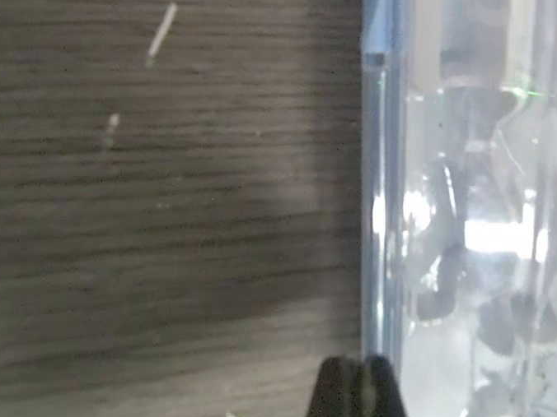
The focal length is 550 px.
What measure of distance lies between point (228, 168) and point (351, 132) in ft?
0.079

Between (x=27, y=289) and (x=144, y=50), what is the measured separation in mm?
44

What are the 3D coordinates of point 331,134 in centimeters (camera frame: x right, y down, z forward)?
(1.0, -1.4, 10.5)

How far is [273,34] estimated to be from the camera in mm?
95

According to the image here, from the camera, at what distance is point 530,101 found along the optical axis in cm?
8.7

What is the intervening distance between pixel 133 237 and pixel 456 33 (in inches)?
2.59

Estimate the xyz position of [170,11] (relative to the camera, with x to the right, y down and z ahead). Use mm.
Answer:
(-18, -31, 90)

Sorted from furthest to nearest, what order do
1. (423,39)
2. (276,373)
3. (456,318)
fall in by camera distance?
(276,373) > (456,318) > (423,39)

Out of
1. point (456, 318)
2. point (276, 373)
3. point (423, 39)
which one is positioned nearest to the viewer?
point (423, 39)

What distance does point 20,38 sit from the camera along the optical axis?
0.088 meters

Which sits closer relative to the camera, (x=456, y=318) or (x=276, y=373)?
(x=456, y=318)

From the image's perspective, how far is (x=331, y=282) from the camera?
0.118 meters

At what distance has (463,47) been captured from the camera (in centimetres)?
8.3

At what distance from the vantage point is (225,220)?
0.108 meters

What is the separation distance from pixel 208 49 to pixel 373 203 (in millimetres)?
38

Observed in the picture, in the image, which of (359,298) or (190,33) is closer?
(190,33)

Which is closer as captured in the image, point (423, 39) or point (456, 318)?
point (423, 39)

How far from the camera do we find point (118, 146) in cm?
9.8

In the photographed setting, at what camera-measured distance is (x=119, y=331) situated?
113 millimetres

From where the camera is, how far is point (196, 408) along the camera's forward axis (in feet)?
0.404

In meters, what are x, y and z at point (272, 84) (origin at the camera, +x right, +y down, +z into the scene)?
(-0.001, -0.021, 0.099)

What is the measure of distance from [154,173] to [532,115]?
6.6 cm

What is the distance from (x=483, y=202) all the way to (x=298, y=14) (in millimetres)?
45
